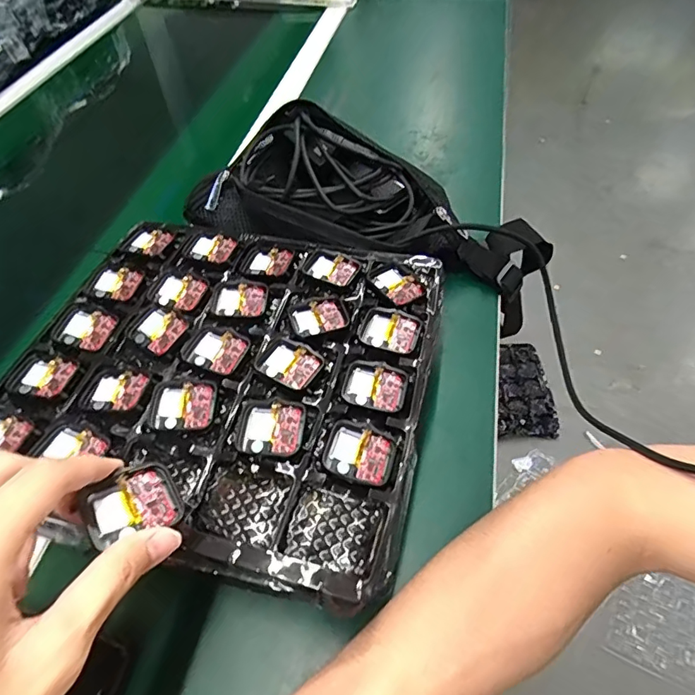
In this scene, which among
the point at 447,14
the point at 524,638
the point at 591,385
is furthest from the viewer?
the point at 591,385

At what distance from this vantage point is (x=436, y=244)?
0.47m

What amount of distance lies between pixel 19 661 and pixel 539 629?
0.24 metres

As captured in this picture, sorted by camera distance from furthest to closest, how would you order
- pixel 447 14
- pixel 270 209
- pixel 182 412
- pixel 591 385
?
pixel 591 385 > pixel 447 14 > pixel 270 209 > pixel 182 412

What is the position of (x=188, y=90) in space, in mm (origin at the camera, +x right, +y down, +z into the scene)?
(-406, -658, 1272)

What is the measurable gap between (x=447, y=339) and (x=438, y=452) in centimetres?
11.2

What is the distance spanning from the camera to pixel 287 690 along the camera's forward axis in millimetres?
290

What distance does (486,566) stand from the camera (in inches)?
10.89

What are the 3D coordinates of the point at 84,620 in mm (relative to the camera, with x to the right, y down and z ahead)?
(-101, 105, 192)

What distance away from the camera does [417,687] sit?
9.59 inches

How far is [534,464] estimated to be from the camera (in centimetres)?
111.4

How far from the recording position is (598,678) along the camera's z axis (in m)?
0.90

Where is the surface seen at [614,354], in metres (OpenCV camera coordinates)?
(0.680, 0.017, 1.268)

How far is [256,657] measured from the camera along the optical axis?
30.0 cm

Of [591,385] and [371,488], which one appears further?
[591,385]

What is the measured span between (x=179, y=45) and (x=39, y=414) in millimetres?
1155

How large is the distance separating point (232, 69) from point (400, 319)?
1.10 meters

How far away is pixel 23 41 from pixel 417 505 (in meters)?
1.03

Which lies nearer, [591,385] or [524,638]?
[524,638]

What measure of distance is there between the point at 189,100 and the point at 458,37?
27.12 inches

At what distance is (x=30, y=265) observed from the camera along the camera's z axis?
184.5 centimetres

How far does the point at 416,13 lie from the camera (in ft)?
3.62

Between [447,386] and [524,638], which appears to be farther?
[447,386]
